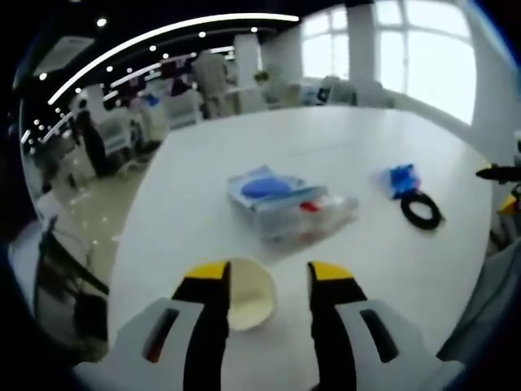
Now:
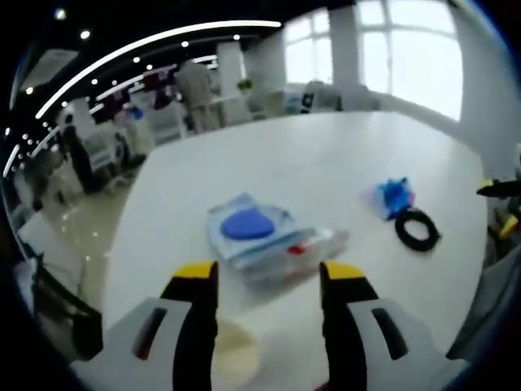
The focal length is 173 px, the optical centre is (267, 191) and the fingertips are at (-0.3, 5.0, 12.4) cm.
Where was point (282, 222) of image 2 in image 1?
[298, 186]
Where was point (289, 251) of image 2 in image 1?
[303, 207]
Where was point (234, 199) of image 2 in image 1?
[254, 171]
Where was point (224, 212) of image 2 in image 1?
[243, 180]
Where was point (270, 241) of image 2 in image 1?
[288, 192]
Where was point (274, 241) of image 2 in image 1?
[292, 193]
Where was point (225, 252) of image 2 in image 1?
[246, 204]
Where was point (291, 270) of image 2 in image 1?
[304, 229]
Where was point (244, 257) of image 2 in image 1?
[263, 207]
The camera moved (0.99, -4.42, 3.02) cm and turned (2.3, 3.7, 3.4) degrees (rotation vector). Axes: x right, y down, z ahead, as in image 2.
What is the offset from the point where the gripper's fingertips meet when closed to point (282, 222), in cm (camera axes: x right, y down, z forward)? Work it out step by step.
In image 1: (298, 186)
Lens distortion: small
Corrected for the turn = (298, 186) rotated by (-2.3, -3.7, -3.4) degrees = (286, 191)
Parallax in y = 191 - 222 = -31 px
Pixels from centre = 191 - 191 = 0 px
Depth = (focal length · move down - pixels from centre · move ahead) / parallax = (173 · (-4.42) - 0 · 3.02) / (-31) = (-764.66 - 0) / (-31) = -764.66 / (-31) = 24.7 cm
Right of the camera = (x - centre x) · depth / focal length = (282 - 267) · 24.7 / 173 = 2.1 cm
Down from the camera = (y - centre y) · depth / focal length = (222 - 191) · 24.7 / 173 = 4.4 cm
From the fingertips = (right, down, depth) - fingertips = (2.1, 4.4, 24.7) - (-0.3, 5.0, 12.4) = (2.4, -0.6, 12.3) cm
Would the fingertips close on that exact spot? no
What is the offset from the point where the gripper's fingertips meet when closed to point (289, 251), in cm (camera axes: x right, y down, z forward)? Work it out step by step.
In image 1: (303, 207)
Lens distortion: small
Corrected for the turn = (303, 207) rotated by (-2.3, -3.7, -3.4) degrees = (293, 212)
Parallax in y = 212 - 251 = -39 px
Pixels from centre = 212 - 191 = 21 px
Depth = (focal length · move down - pixels from centre · move ahead) / parallax = (173 · (-4.42) - 21 · 3.02) / (-39) = (-764.66 - 63.42) / (-39) = -828.08 / (-39) = 21.2 cm
Right of the camera ≈ 2.8 cm
Down from the camera ≈ 7.6 cm
From the fingertips = (right, down, depth) - fingertips = (2.8, 7.6, 21.2) - (-0.3, 5.0, 12.4) = (3.1, 2.6, 8.8) cm
Would the fingertips close on that exact spot? no
